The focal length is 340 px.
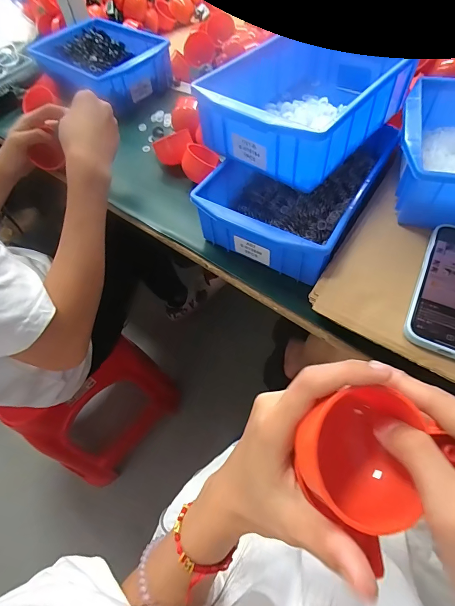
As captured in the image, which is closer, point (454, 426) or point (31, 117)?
point (454, 426)

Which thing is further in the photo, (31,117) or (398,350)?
(31,117)

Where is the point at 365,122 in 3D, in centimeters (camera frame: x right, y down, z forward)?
(15.6, -20.4, 38.1)

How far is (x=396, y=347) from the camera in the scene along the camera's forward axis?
0.32m

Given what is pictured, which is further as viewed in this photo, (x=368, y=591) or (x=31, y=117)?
(x=31, y=117)

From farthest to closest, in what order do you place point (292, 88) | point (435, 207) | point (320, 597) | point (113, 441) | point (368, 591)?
point (113, 441) > point (292, 88) > point (435, 207) > point (320, 597) > point (368, 591)

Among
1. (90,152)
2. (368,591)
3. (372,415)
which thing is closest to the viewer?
(368,591)

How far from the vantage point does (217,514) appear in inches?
8.54

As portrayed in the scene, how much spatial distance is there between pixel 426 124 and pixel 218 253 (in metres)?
0.31

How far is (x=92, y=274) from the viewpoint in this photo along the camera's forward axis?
16.69 inches

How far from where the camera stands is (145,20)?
0.83 metres

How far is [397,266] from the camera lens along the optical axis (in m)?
0.35

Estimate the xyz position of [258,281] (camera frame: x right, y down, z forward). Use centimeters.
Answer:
(4.1, -2.8, 43.8)

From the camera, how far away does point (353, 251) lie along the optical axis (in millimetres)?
364

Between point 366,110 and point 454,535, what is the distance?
383 mm

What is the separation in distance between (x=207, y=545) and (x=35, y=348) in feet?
0.89

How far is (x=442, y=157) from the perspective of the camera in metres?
0.39

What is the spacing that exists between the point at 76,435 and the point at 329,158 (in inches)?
40.01

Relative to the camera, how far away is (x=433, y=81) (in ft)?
1.30

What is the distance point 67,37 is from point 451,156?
772mm

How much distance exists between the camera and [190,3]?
86.2cm

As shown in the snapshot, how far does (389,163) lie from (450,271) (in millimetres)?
164

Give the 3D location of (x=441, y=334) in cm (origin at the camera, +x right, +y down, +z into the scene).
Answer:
(19.3, 2.9, 30.4)
